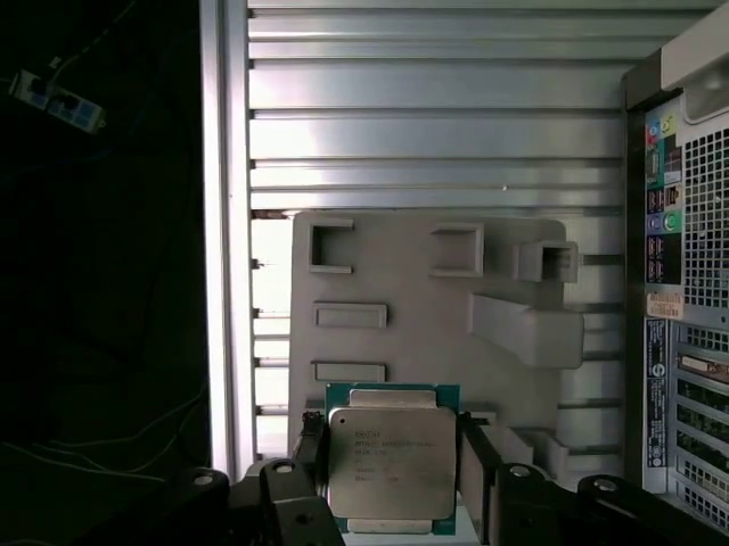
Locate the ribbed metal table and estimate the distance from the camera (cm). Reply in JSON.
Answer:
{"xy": [433, 114], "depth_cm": 36.0}

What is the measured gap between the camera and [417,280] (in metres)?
0.36

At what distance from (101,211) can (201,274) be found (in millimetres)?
305

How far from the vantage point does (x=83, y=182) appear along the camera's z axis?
1159 mm

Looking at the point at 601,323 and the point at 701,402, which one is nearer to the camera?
the point at 701,402

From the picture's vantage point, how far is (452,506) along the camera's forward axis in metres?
0.15

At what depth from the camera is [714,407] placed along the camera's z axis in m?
0.31

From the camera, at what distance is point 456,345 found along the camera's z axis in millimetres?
361

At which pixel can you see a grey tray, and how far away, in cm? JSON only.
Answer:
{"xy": [399, 302], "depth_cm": 35.8}

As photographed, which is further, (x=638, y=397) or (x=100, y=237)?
(x=100, y=237)

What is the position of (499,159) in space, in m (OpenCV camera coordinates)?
(0.110, -0.098, 0.362)

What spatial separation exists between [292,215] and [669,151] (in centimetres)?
28.3

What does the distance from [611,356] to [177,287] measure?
1.06m

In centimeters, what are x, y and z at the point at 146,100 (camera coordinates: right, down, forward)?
(-55.8, -46.8, 115.5)

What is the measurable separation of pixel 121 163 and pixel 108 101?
161 millimetres

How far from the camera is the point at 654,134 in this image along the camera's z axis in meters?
0.33

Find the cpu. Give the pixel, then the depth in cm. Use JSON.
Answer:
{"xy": [393, 461], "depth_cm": 14.8}

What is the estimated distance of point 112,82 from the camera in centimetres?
115.1

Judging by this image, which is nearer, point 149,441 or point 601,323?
point 601,323

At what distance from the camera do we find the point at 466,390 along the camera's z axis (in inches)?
14.31
